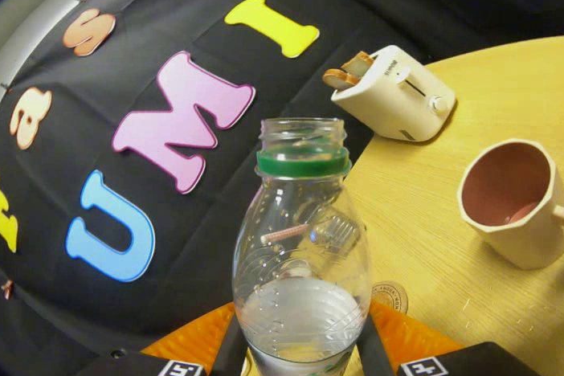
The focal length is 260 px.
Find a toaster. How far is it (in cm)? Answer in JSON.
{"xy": [395, 94], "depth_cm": 35.7}
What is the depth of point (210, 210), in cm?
65.1
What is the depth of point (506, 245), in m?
0.14
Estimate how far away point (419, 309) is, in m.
0.24
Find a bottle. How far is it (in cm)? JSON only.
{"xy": [301, 256], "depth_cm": 9.0}
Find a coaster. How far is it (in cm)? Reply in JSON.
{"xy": [389, 295], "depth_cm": 30.3}
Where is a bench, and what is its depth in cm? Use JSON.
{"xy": [508, 312], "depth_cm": 15.0}
